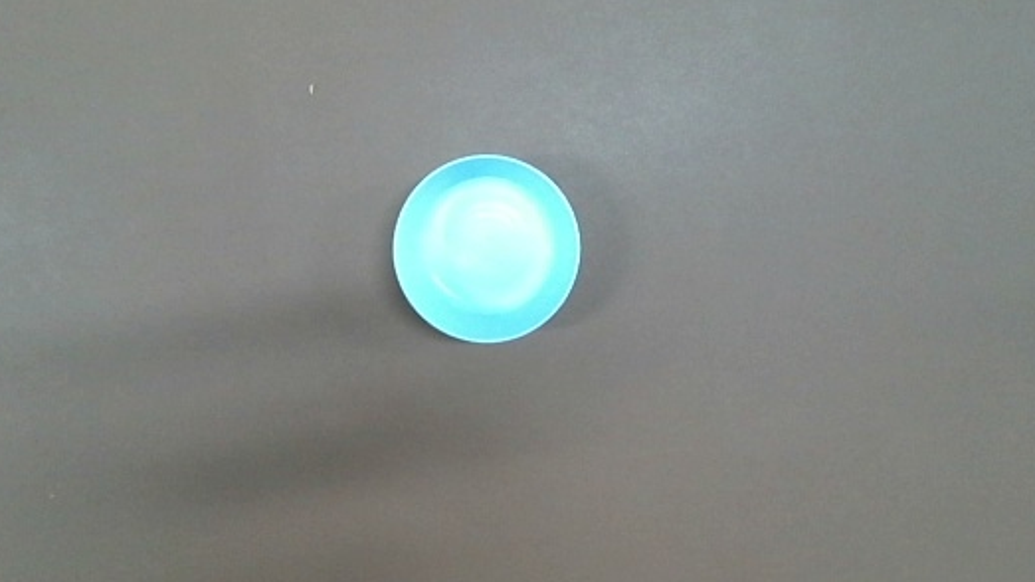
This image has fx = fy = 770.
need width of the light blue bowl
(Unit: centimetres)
about 12.2 cm
